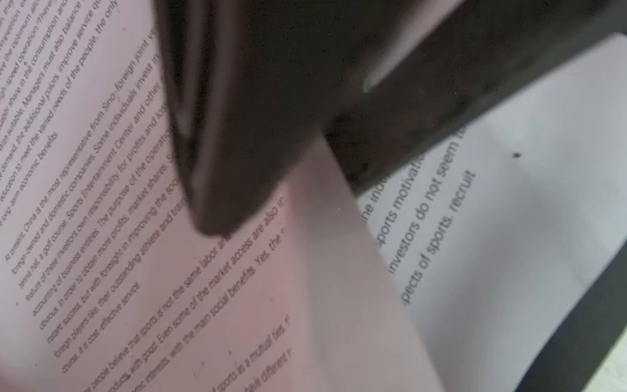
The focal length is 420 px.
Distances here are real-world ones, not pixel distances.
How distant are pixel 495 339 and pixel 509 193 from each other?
3.4 centimetres

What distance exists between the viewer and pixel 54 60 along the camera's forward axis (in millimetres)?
160

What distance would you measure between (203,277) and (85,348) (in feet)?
0.22

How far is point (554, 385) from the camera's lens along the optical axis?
10.0 cm

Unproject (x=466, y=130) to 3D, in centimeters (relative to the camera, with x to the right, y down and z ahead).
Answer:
(3.7, -1.5, 10.1)

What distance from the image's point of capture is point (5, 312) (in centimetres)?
18.5

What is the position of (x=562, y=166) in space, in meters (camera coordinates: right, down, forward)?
(0.056, -0.006, 0.094)

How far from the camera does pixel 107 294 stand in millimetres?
158

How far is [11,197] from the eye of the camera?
0.582ft

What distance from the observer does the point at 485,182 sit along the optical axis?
0.331 ft

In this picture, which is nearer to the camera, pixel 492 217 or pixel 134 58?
pixel 492 217

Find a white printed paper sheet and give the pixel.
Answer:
(369,343)

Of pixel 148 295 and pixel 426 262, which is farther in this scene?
pixel 148 295

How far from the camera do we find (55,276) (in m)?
0.17

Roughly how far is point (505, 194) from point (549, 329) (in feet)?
0.10

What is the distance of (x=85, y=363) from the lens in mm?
167

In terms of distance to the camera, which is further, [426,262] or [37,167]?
[37,167]

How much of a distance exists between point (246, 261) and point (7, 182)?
11.8 cm
